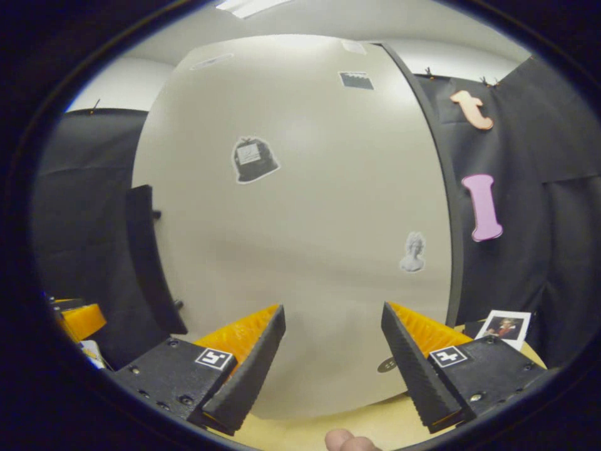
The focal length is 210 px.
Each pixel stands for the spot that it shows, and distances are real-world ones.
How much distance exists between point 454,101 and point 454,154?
0.377m

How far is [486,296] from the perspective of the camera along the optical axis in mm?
527

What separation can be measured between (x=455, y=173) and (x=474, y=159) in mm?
139

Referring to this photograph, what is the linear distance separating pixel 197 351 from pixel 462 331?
2.425 ft

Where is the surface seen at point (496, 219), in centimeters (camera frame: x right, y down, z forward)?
(78.9, -3.6, 52.5)

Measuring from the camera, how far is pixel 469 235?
0.586 m

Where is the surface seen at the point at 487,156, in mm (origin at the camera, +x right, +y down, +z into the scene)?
(794, -358, 534)

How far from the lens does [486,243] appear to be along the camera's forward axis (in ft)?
1.793

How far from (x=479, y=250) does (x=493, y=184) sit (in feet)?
1.095

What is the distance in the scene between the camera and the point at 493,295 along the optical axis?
50.9 cm

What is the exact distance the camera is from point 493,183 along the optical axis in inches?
20.84

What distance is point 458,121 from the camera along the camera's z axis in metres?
0.586

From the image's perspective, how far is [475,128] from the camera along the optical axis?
0.547 m

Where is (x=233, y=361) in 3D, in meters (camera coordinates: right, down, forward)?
(-0.034, 0.069, 0.068)

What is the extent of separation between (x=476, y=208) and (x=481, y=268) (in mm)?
288

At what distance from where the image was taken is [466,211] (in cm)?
59.4

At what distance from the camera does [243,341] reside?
0.094 m
